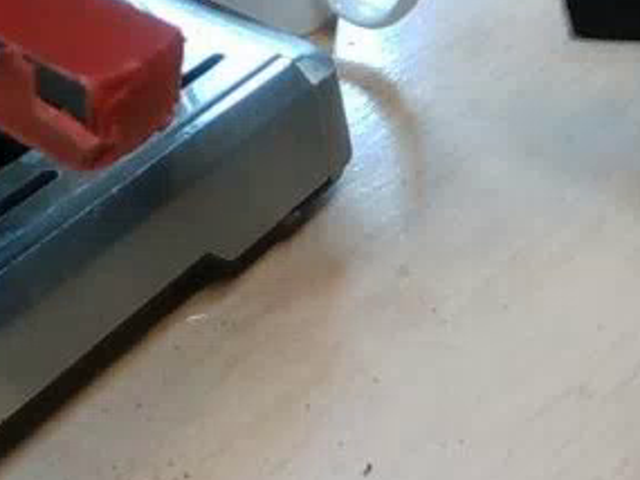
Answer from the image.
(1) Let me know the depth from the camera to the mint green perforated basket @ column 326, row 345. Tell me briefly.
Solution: This photo doesn't show any mint green perforated basket.
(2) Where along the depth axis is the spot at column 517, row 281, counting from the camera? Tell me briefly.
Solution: Its depth is about 447 mm.
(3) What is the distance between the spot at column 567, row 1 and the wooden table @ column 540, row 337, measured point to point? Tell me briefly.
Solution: Approximately 112 mm.
